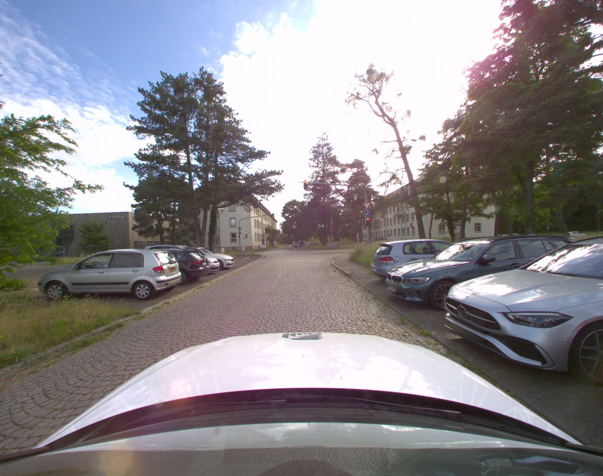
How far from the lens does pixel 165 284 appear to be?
24.4ft

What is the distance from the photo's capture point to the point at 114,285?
710cm

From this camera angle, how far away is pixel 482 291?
334 centimetres

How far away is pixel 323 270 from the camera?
12.7m

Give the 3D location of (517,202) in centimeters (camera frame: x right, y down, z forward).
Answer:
(1785, -292, 2041)

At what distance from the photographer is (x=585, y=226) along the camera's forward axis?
7437 centimetres

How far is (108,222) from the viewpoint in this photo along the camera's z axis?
55946 millimetres

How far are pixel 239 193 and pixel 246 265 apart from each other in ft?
31.7

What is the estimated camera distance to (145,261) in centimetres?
722

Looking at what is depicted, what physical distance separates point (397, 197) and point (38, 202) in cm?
2583

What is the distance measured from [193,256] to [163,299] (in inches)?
121

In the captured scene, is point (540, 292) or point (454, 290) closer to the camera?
point (540, 292)

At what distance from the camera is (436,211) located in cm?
3306

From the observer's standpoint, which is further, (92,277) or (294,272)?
(294,272)

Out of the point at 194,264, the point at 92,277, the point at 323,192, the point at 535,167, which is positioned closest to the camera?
the point at 92,277

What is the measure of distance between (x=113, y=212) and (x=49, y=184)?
56605mm

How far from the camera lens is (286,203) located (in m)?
66.3

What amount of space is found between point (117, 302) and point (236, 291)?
10.7ft

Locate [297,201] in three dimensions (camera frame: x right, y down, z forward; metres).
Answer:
(-0.84, -7.93, 53.28)

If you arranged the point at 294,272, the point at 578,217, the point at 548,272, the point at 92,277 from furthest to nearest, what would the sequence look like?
the point at 578,217 → the point at 294,272 → the point at 92,277 → the point at 548,272

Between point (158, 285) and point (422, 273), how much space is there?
7186mm

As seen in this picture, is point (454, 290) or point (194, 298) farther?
point (194, 298)

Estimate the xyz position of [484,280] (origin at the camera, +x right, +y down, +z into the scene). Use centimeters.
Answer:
(269, 62, 360)
